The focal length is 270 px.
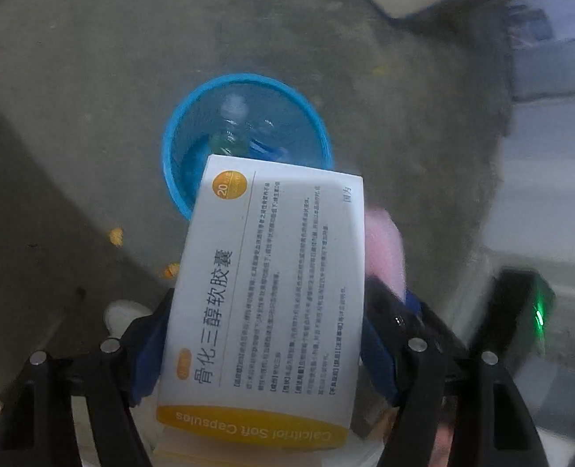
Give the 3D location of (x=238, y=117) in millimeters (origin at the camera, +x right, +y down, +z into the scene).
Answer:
(-76, -185, 405)

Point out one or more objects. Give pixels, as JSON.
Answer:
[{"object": "blue mesh bin", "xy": [176, 181]}]

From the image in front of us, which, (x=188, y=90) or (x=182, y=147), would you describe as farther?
(x=188, y=90)

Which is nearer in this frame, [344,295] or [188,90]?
[344,295]

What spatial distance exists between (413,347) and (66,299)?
2.072 feet

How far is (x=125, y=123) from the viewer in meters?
0.46

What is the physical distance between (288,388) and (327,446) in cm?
2.9

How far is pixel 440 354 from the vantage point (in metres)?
0.07

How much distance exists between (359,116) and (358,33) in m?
0.32

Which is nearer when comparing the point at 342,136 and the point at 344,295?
the point at 344,295

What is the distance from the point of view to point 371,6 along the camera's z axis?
2.335 feet

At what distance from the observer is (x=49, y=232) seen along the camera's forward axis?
0.40m

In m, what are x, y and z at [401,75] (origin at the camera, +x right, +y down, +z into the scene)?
(0.413, -0.548, 0.783)

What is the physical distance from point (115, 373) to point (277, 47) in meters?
0.73

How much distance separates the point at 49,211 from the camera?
15.79 inches

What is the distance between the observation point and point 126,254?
1.605 ft

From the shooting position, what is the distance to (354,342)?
9.0cm

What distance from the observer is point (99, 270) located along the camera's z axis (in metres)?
0.46
